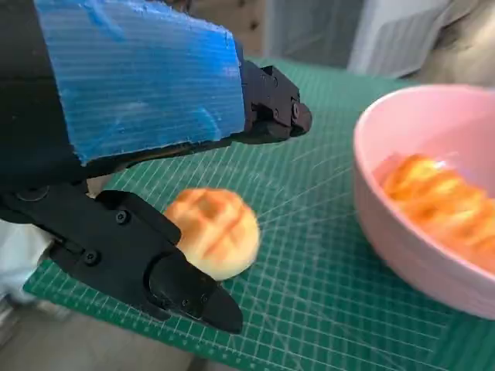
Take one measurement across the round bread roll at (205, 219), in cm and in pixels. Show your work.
True span ≈ 7.7 cm
Edges: (180, 192), (249, 266)
Apparent span = √((249 − 180)² + (266 − 192)²) = 101 px
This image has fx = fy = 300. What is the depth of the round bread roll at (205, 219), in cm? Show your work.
Distance = focal length × true span / apparent span = 300 × 7.7 / 101 = 22.9 cm
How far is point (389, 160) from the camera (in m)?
0.263
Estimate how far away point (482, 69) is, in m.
1.860
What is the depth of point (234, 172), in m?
0.313
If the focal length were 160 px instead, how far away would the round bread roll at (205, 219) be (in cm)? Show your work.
Distance = focal length × true span / apparent span = 160 × 7.7 / 101 = 12.2 cm
